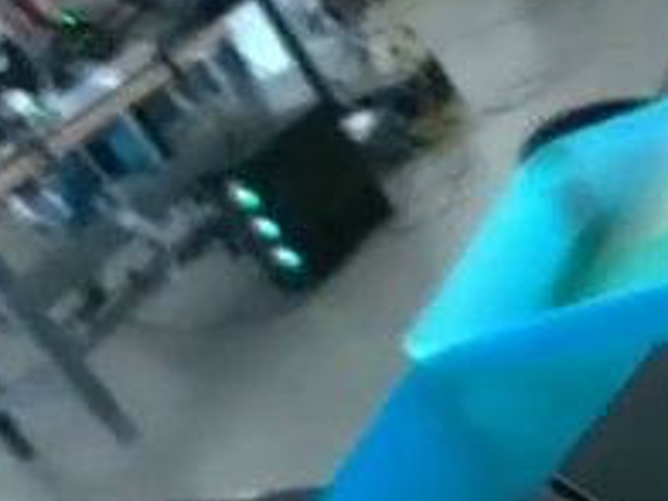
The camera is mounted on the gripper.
What's the camera depth reading for point (305, 424)?
a: 0.77 m
b: 1.48 m
c: 2.86 m
d: 0.40 m
=> c: 2.86 m
how much behind point (247, 461) is point (270, 93)
a: 6.35 m
b: 2.91 m
c: 1.34 m
d: 0.61 m
=> c: 1.34 m
Let me know how far beyond point (489, 308) point (281, 46) sits along the viewing direction.
a: 2.66 m
b: 3.86 m
=> b: 3.86 m
So which is further, point (584, 25) or point (5, 318)?
a: point (584, 25)
b: point (5, 318)
=> a: point (584, 25)
How far is point (247, 461) from point (5, 318)?
a: 0.52 m
b: 0.13 m
c: 0.26 m
d: 1.05 m
=> d: 1.05 m
